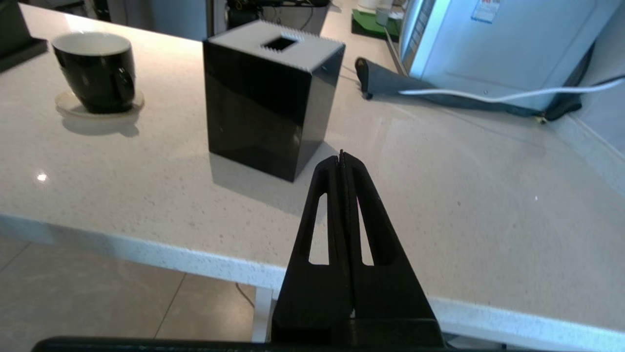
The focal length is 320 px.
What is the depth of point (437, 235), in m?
0.387
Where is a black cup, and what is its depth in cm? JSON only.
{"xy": [95, 69], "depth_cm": 40.7}
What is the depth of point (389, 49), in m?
0.913
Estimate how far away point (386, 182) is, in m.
0.442
